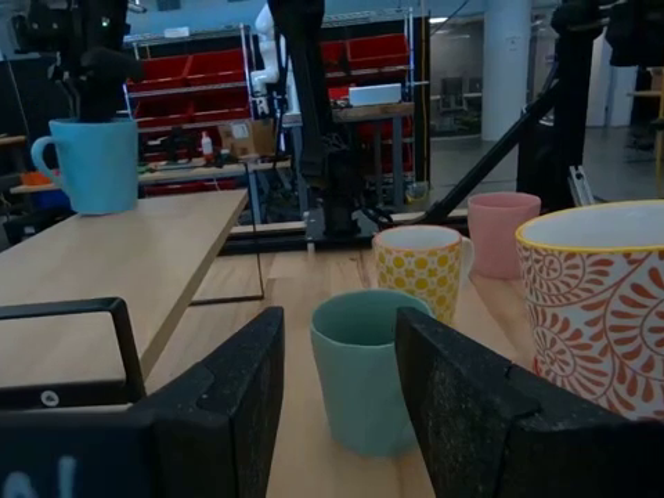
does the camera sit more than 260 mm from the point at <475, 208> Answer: yes
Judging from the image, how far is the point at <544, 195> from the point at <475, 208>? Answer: 301 mm
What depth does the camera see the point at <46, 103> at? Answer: 3856 mm
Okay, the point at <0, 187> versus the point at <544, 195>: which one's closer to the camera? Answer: the point at <544, 195>
